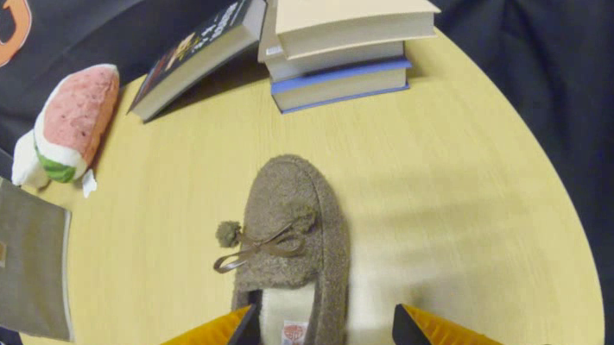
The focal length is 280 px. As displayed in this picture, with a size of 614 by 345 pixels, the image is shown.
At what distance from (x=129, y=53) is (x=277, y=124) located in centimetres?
57.4

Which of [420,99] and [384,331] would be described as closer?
[384,331]

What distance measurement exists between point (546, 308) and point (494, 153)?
7.49 inches

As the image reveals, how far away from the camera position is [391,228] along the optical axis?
0.761 feet

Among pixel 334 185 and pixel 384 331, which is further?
pixel 334 185

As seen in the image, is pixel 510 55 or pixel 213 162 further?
pixel 510 55

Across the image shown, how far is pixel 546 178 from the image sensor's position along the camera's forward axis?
0.690 feet

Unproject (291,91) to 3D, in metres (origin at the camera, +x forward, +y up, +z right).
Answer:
(0.315, 0.109, -0.020)

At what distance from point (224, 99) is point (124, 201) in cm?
22.7

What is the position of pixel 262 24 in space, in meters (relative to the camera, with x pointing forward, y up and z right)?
(0.338, 0.241, -0.069)

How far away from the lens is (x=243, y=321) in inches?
4.68

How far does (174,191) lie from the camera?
12.60 inches

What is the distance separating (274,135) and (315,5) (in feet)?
0.607

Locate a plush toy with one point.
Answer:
[71,124]

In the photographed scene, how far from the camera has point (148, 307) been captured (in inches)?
9.41

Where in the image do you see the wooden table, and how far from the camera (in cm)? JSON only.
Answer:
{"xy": [464, 202], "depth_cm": 22.6}

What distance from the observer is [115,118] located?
47.5cm

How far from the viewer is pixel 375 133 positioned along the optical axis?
0.972 feet

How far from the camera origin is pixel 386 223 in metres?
0.236
